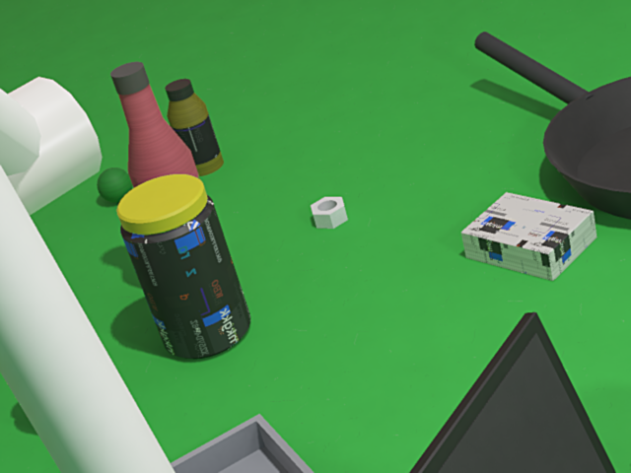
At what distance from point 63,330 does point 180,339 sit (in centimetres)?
54.3

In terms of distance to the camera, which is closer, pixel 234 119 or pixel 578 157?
pixel 578 157

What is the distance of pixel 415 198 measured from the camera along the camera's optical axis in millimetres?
1178

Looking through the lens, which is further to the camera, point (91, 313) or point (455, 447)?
point (91, 313)

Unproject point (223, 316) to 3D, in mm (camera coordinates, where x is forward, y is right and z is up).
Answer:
(1013, -80, -69)

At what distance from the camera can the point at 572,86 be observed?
3.925 feet

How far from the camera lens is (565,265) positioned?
101.3 cm

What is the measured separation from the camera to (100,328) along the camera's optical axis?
1.11 meters

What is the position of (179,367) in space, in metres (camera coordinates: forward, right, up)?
(1.029, -0.119, -0.115)

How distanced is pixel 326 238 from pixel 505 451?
0.55 meters

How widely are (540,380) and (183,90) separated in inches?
28.77

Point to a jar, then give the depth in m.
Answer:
(183, 266), 0.976 m

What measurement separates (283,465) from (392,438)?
8.5 centimetres

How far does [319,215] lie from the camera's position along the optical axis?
1163 mm

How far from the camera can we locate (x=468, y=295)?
40.01 inches

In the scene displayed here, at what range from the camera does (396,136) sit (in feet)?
4.27

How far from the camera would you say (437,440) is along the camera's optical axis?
1.946 feet

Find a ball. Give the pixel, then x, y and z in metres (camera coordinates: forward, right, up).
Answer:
(113, 184), at (1.304, -0.224, 0.058)

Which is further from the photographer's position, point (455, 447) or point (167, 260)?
point (167, 260)
